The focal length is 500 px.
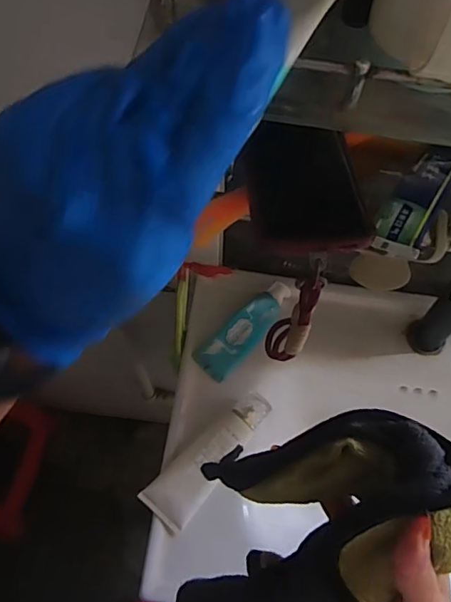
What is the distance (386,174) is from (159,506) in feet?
1.302

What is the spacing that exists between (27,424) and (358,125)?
1190 mm

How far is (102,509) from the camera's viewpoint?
129.9 centimetres

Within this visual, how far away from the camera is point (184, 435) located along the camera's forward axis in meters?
0.574

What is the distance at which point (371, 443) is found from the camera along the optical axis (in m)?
0.283

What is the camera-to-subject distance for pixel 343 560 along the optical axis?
0.248 metres

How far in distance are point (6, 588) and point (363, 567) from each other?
1.205 meters

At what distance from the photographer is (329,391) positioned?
2.064ft

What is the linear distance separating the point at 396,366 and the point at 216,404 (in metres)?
0.235

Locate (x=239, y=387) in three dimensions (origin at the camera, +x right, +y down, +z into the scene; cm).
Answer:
(1.8, 10.7, 61.0)

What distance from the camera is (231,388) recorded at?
608 millimetres

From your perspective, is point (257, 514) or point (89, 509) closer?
point (257, 514)

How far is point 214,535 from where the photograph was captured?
0.537 m

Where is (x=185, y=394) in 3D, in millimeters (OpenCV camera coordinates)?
(-48, 113, 599)

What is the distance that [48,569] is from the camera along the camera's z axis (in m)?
1.208

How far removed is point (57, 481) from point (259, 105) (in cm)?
130.0

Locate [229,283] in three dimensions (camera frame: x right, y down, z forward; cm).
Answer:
(0.5, -2.2, 65.5)

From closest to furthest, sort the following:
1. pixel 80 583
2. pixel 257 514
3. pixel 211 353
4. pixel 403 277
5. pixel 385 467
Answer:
pixel 385 467 < pixel 403 277 < pixel 257 514 < pixel 211 353 < pixel 80 583

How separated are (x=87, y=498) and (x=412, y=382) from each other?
0.980m

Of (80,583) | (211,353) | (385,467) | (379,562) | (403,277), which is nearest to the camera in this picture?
(379,562)

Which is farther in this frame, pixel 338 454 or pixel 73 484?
pixel 73 484

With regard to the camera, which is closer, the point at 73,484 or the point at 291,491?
the point at 291,491

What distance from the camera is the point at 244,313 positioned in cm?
62.1
